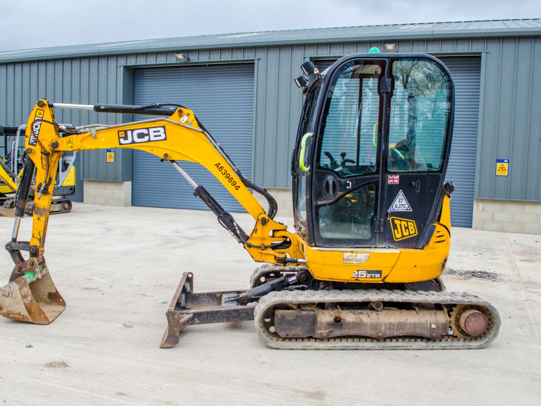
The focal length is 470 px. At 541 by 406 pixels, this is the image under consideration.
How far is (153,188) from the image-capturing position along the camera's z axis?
17.1 m

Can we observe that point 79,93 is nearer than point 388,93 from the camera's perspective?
No

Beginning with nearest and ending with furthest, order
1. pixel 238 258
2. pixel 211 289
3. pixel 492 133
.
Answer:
pixel 211 289, pixel 238 258, pixel 492 133

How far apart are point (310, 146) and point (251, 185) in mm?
945

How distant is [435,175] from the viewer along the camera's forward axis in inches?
174

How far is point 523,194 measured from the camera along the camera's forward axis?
12.7 meters

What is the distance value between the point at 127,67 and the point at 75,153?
384 centimetres

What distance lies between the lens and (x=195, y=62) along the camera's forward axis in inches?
627

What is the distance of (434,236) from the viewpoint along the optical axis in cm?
453

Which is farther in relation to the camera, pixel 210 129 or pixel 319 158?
pixel 210 129

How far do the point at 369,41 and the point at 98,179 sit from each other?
10.5 meters

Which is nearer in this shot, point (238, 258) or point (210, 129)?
point (238, 258)

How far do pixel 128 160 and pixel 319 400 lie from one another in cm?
1507

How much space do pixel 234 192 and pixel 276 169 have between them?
9916 mm

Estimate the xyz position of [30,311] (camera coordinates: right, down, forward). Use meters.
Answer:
(-2.40, 1.08, 4.69)

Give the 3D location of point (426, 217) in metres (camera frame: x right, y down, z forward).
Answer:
(1.48, 0.13, 4.46)

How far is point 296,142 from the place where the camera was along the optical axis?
5.40 m

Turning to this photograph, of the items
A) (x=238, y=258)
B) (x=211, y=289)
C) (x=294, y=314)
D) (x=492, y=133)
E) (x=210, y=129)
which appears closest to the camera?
(x=294, y=314)

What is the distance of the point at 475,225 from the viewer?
1323cm

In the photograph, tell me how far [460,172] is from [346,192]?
34.8 feet

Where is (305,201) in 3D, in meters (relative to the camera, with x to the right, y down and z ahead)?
(0.34, -0.01, 4.65)

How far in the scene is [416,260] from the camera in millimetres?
4394

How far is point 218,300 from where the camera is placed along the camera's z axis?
5173mm
